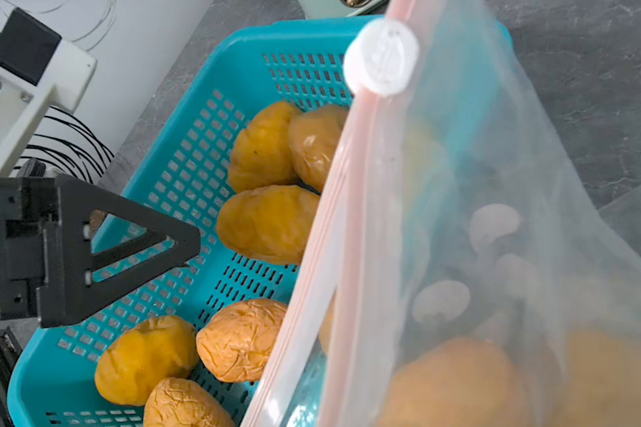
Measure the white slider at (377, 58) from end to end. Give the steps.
Actual span ≈ 1.6 cm
Edge pixels: (344, 58), (418, 58)
Apparent span = 418 - 344 = 74 px
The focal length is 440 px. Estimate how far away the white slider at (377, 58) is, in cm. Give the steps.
Distance from the camera = focal length * actual span / apparent span = 440 * 1.6 / 74 = 9.5 cm
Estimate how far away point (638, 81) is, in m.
0.286
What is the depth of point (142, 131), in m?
0.644
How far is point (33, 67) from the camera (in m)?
0.233
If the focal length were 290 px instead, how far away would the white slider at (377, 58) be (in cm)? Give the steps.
Distance from the camera = focal length * actual span / apparent span = 290 * 1.6 / 74 = 6.3 cm
